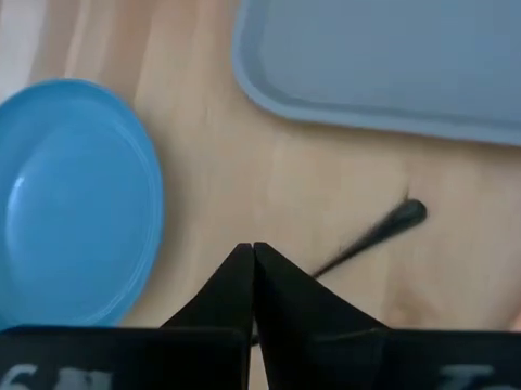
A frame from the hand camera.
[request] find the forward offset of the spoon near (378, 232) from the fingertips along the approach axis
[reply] 12.8 cm
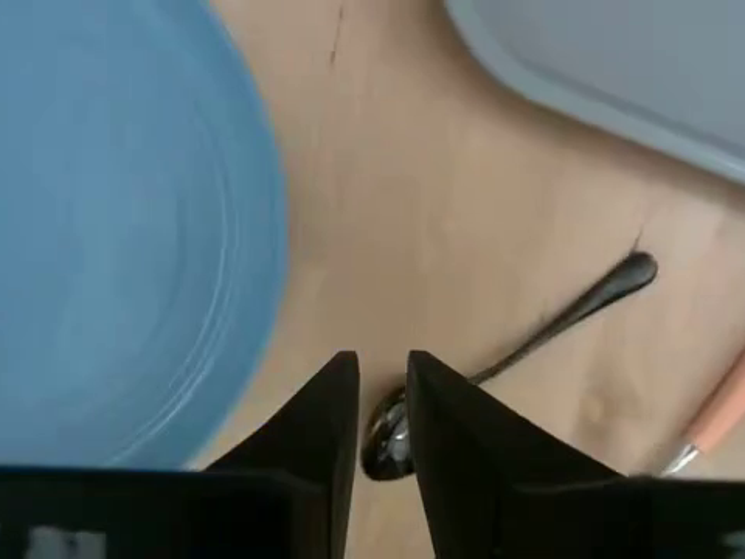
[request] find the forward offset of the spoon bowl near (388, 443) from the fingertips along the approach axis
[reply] 9.4 cm
